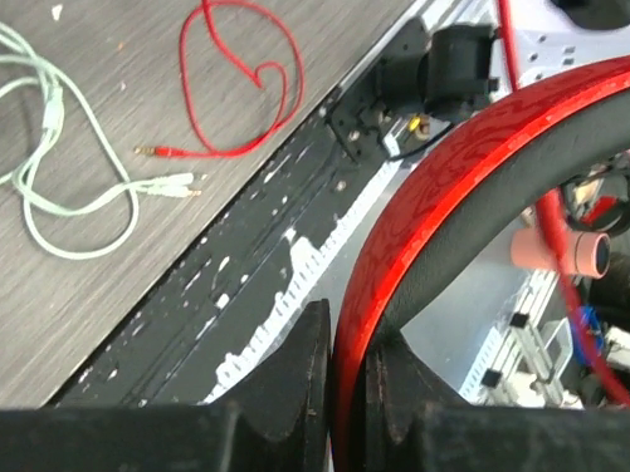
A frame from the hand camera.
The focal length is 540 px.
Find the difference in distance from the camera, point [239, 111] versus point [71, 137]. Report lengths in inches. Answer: 3.7
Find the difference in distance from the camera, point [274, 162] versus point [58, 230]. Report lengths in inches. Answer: 4.9
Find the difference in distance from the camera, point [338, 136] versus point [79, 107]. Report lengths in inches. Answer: 6.8
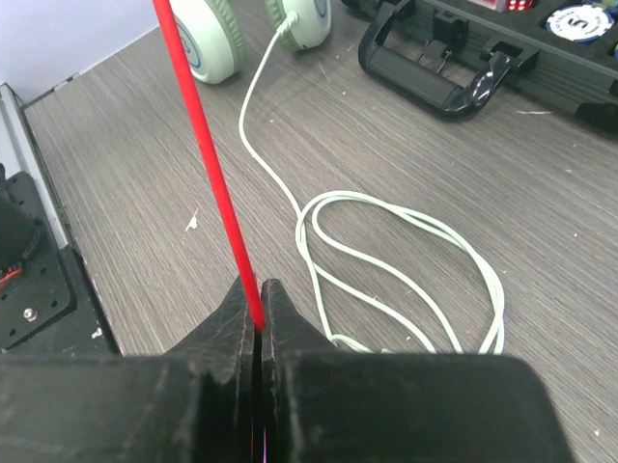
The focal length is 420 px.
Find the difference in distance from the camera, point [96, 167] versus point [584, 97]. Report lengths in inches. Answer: 4.0
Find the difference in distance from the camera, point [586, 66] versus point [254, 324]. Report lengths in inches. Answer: 7.9
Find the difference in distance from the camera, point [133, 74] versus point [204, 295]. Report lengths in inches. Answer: 6.9
